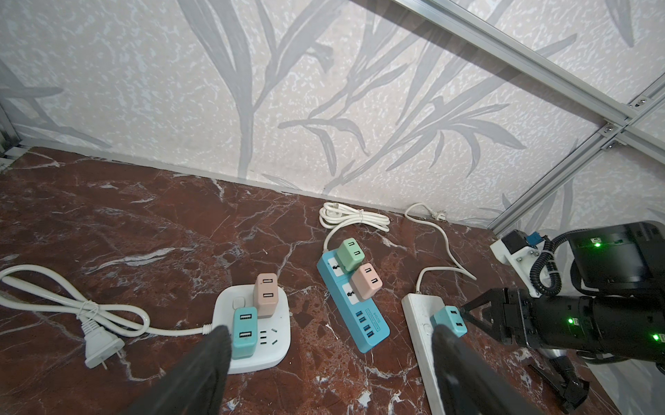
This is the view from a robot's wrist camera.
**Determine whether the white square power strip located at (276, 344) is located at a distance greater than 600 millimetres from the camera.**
No

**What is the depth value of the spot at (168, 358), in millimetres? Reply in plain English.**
The camera sees the spot at (168, 358) at a depth of 281 millimetres.

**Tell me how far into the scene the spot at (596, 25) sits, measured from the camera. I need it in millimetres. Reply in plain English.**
The range from the camera to the spot at (596, 25) is 425 millimetres.

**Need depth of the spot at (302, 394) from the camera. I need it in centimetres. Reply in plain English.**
The spot at (302, 394) is at a depth of 30.4 centimetres.

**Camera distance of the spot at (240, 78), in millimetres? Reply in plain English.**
Measured from the camera, the spot at (240, 78) is 411 millimetres away.

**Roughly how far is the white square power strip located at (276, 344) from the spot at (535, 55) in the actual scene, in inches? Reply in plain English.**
The spot at (535, 55) lies at a distance from the white square power strip located at (276, 344) of about 23.9 inches.

